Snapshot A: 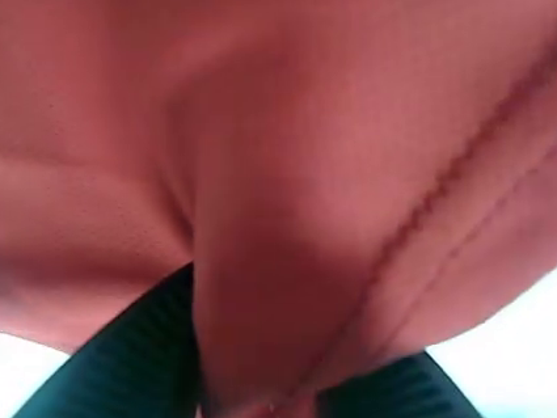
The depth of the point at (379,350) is 105 mm.
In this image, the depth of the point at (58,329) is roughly 166 mm.
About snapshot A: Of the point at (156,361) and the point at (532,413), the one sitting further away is the point at (532,413).
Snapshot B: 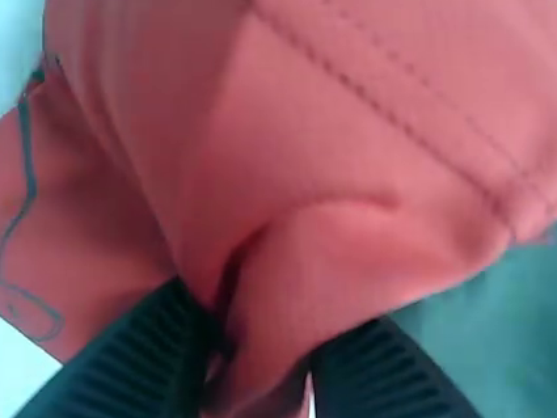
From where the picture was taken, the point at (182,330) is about 109 mm away.
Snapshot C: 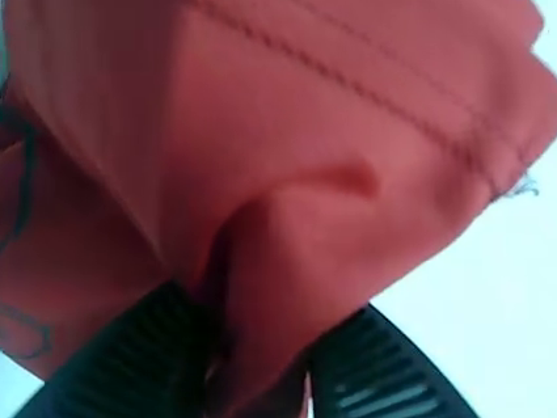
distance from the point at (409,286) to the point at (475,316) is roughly 52 mm
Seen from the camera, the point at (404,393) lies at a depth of 92 mm.
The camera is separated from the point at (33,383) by 243 mm.
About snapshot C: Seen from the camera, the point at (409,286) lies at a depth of 315 mm.
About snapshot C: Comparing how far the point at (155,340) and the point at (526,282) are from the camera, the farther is the point at (526,282).
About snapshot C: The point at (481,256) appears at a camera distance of 333 mm.
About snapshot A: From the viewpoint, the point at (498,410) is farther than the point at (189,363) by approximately 115 mm.
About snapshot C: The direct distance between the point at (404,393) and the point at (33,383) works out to 197 mm.
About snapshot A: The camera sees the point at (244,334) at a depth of 111 mm.
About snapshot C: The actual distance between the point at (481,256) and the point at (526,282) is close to 40 mm.
